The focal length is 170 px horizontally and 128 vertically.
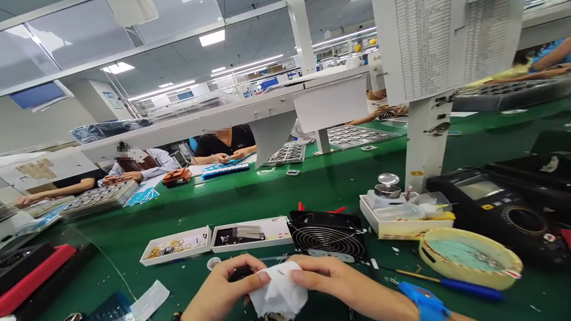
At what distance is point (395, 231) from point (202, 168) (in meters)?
0.918

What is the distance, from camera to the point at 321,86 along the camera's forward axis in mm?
343

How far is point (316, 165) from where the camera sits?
0.914 metres

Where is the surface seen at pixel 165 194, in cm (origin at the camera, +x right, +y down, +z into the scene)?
(-76.5, 29.7, 93.8)

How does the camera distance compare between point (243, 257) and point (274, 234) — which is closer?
point (243, 257)

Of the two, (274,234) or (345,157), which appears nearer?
(274,234)

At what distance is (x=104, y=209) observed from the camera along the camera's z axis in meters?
0.666

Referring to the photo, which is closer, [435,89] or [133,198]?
[435,89]

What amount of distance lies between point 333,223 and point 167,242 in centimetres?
43.5

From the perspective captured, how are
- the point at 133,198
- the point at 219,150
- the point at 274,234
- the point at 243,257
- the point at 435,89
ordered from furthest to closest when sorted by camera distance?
the point at 219,150 → the point at 133,198 → the point at 274,234 → the point at 435,89 → the point at 243,257

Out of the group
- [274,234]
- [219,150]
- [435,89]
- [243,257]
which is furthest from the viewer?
[219,150]

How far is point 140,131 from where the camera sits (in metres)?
0.268

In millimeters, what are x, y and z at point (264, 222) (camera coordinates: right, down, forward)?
(-59, 220, 462)

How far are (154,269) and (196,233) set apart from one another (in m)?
0.144

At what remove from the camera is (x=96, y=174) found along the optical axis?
1.050m

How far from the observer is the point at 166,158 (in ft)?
3.666

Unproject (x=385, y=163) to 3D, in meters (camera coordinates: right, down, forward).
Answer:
(0.397, 0.013, 0.878)

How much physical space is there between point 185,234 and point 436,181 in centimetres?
57.9

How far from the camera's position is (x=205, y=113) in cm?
29.8

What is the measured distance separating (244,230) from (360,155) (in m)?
0.695

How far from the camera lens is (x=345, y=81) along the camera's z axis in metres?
0.352

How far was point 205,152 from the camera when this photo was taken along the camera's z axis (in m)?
1.085

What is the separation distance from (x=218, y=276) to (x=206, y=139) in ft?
3.336
